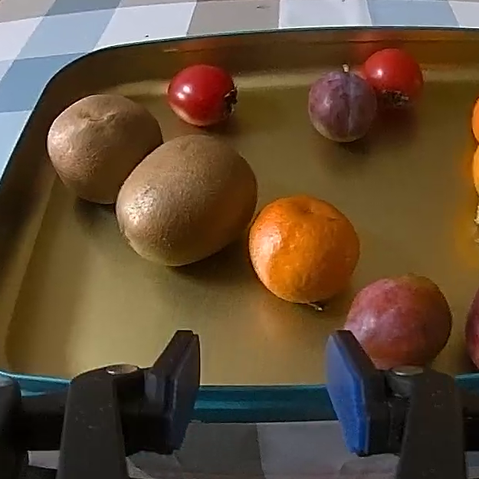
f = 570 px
Relative to the red tomato at [201, 93], tell me if the gold tray at [57, 297] is right or left in the image.
Left.
For grasp planning: is the width of the red tomato at [201, 93] less than 0.05 metres?
Yes.
Should the red tomato at [201, 93] go down or up in the frame in order to reach the gold tray at [57, 297]?
Down.
